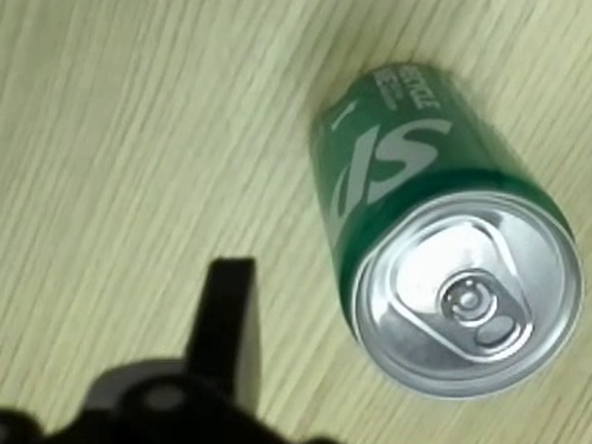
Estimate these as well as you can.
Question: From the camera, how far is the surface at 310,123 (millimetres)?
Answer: 320 mm

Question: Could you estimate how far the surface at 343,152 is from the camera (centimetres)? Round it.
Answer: 27 cm

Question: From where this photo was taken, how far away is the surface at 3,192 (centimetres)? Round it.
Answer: 33 cm

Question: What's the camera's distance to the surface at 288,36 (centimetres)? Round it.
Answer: 31 cm

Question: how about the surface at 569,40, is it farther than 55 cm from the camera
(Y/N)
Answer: N

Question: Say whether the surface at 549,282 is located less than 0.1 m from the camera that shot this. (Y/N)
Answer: N

